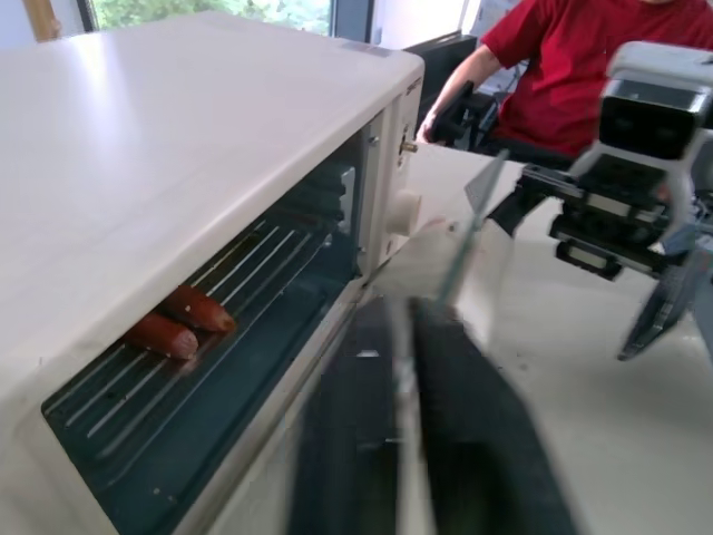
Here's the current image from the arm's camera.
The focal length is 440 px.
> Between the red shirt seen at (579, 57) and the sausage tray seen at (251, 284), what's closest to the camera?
The sausage tray.
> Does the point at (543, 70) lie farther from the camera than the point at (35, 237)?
Yep.
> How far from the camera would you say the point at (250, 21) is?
337 millimeters.
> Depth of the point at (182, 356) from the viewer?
236 millimeters.
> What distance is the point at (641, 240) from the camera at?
236 millimeters.
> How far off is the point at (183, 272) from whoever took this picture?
128 millimeters.
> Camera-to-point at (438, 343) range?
74 millimeters.
